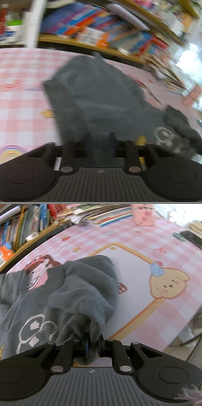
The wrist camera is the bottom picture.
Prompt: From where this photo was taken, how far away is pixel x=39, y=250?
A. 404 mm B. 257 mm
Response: A

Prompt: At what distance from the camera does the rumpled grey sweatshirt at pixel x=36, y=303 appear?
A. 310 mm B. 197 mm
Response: B

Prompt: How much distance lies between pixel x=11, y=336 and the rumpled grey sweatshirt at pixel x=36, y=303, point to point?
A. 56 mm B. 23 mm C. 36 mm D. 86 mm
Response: D

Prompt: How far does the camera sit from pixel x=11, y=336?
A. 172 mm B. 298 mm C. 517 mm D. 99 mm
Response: A

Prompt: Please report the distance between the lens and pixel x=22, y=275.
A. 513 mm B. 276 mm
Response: B

